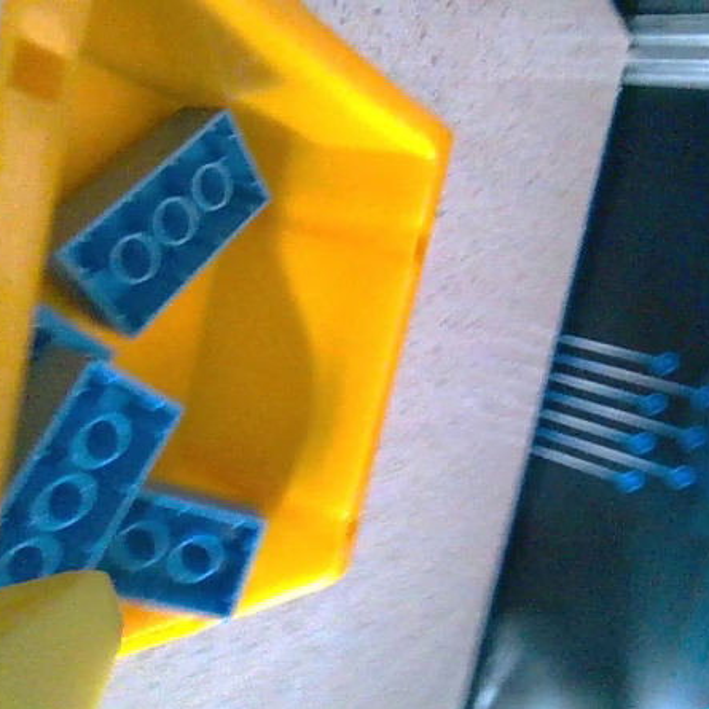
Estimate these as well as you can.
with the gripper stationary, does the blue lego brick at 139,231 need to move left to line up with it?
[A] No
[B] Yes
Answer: [A] No
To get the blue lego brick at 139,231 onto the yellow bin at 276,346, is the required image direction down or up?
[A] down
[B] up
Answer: [A] down
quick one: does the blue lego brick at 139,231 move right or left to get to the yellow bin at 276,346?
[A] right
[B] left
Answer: [A] right
